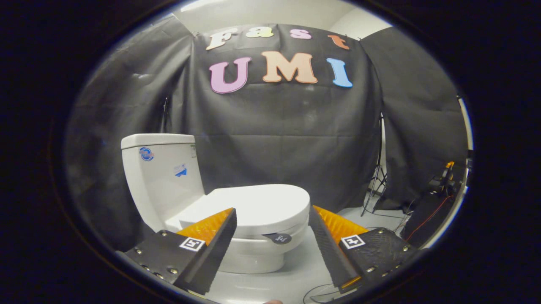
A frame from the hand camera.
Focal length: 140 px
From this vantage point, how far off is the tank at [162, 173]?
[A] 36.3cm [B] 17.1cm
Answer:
[A]
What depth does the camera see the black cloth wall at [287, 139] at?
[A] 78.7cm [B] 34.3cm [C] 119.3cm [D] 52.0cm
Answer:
[A]
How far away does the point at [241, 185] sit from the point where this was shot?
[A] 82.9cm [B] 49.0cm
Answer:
[A]
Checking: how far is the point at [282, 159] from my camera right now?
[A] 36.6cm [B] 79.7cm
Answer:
[B]
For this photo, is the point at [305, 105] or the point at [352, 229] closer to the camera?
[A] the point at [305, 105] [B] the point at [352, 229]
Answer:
[B]
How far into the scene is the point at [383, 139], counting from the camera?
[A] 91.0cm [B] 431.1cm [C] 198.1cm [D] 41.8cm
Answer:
[A]
